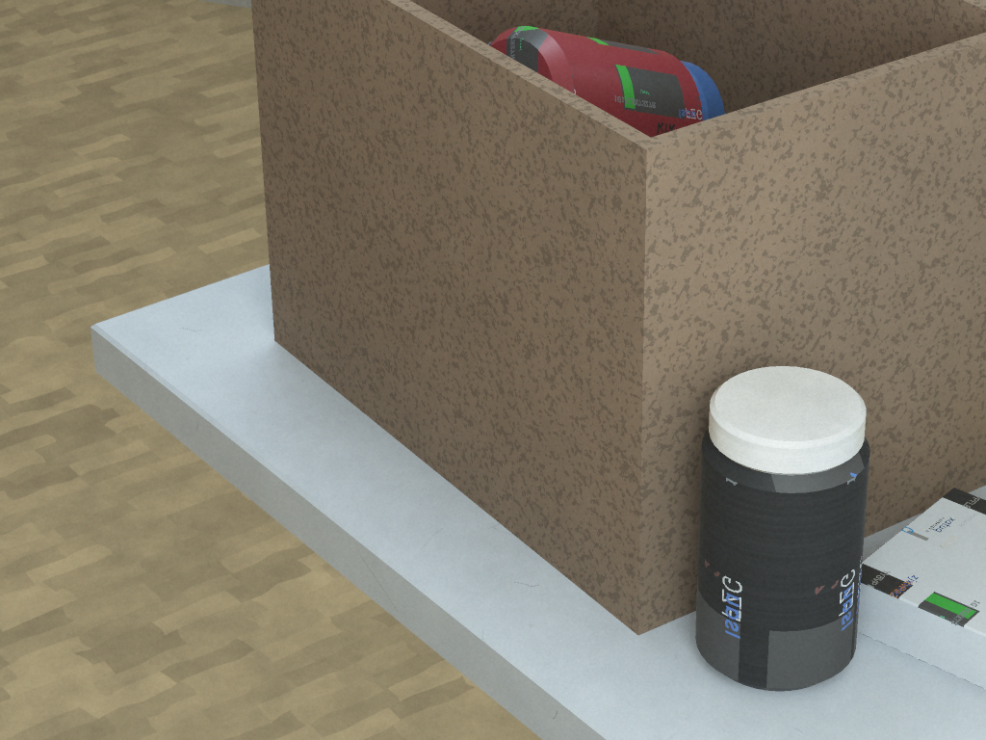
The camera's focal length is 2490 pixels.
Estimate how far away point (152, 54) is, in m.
3.872
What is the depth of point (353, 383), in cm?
117.8
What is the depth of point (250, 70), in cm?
381.2
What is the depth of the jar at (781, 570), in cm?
98.4
